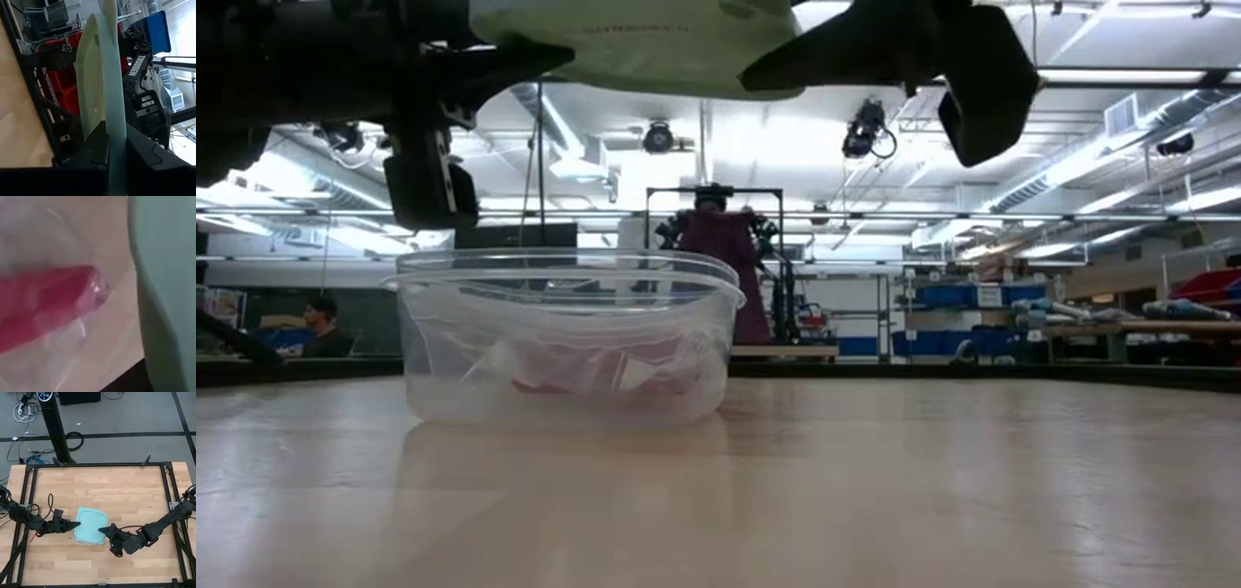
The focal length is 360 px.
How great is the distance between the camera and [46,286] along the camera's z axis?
0.913ft

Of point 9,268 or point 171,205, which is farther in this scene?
point 9,268

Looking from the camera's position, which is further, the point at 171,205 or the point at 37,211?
the point at 37,211

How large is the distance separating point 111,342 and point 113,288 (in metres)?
0.060

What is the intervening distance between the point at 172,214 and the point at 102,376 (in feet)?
1.067

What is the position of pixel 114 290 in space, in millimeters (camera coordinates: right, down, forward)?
(19, -4, 396)

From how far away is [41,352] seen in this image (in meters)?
0.310

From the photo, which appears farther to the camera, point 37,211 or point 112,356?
point 112,356

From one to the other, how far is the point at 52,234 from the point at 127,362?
0.196 meters

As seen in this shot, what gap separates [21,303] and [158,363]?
0.644 feet

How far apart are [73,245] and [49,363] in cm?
10.4

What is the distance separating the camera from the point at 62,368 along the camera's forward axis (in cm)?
33.3

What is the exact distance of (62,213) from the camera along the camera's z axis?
0.317 metres

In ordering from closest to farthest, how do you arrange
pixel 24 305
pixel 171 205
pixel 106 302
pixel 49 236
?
pixel 171 205 < pixel 24 305 < pixel 49 236 < pixel 106 302

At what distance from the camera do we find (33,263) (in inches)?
11.63

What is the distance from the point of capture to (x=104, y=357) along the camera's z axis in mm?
390

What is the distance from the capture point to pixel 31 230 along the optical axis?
291mm

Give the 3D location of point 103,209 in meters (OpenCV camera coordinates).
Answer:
(0.007, -0.084, 0.368)

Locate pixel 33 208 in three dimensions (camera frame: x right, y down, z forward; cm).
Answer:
(-4.5, -6.4, 29.0)

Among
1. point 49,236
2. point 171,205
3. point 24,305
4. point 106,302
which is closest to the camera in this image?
point 171,205

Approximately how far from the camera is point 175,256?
3.28 inches

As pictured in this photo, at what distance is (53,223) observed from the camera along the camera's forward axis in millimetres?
309

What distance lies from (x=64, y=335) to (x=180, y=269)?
0.256 m
